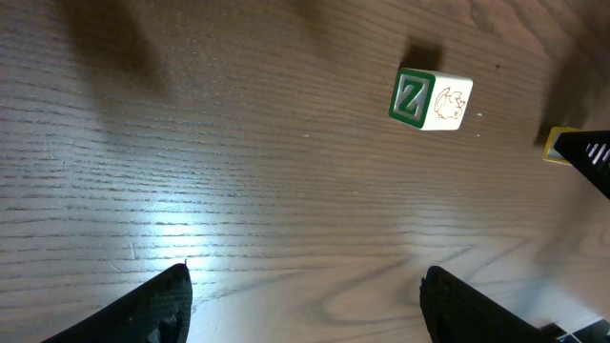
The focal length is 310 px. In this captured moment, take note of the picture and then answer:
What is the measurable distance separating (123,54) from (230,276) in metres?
0.133

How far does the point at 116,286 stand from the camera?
160 mm

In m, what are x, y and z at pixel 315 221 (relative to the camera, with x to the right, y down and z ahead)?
(0.006, 0.032, 0.203)

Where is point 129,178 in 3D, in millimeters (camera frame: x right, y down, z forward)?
(-82, 3, 142)

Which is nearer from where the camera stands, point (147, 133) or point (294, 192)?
point (147, 133)

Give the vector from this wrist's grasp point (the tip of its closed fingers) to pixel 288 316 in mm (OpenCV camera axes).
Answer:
(-13, 74, 134)

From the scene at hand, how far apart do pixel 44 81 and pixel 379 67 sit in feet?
0.512

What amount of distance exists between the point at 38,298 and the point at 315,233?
14.8cm

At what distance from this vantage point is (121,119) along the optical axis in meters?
0.131

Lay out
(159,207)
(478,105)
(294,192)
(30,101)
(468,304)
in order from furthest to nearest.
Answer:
(478,105) → (294,192) → (159,207) → (30,101) → (468,304)

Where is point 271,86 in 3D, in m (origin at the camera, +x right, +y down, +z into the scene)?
(-0.018, -0.043, 0.154)

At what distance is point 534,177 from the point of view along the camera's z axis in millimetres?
310

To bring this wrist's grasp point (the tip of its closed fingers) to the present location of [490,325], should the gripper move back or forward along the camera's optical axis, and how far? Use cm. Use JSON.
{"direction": "back", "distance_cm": 3.3}

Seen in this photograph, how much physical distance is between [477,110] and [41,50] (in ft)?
0.835

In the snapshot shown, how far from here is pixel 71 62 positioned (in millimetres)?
117

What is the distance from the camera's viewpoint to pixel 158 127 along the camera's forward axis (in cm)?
13.9

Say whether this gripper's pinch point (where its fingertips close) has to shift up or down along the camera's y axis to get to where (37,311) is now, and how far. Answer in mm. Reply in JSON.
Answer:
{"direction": "down", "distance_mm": 33}

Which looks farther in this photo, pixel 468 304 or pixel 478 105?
pixel 478 105

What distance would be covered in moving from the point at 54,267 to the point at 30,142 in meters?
0.061

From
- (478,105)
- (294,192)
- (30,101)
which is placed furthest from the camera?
(478,105)

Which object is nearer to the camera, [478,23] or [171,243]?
[171,243]

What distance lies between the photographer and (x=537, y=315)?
49.4cm

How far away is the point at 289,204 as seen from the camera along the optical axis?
0.188m

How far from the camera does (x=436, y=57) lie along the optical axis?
193mm

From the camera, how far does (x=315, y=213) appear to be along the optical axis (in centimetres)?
20.0

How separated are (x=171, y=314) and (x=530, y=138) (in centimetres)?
31.5

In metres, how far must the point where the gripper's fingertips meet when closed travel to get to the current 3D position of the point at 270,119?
0.092
